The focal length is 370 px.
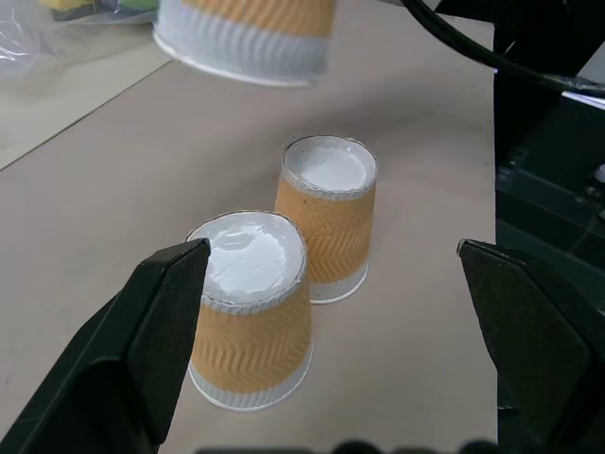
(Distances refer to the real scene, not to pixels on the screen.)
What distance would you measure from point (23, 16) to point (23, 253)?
278 millimetres

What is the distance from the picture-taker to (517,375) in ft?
0.255

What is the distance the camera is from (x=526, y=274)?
0.075 meters

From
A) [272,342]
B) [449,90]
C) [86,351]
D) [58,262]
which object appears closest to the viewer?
[86,351]

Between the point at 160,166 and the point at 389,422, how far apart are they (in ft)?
0.845

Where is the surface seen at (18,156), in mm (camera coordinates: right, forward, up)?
(-238, 309, 60)

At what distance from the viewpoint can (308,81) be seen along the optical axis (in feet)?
0.489

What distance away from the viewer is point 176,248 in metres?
0.088

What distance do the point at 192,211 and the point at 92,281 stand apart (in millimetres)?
84

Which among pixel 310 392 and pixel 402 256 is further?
pixel 402 256

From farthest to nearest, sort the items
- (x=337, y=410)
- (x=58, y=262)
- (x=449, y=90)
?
(x=449, y=90) → (x=58, y=262) → (x=337, y=410)

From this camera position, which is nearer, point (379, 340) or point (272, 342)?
point (272, 342)

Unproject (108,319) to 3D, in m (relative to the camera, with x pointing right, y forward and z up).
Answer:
(-0.034, 0.065, -0.016)

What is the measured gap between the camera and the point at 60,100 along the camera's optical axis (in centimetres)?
37.5

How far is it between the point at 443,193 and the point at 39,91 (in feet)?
1.360

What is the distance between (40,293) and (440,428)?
0.240m

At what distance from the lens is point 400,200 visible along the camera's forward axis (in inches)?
12.08

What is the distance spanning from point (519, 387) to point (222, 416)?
0.492 feet

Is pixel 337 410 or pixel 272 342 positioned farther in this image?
pixel 337 410

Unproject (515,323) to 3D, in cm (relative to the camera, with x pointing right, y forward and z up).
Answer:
(4.5, 7.8, -2.0)

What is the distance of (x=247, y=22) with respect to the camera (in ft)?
0.417

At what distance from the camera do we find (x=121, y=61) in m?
0.443

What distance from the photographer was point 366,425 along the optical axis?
0.186 metres
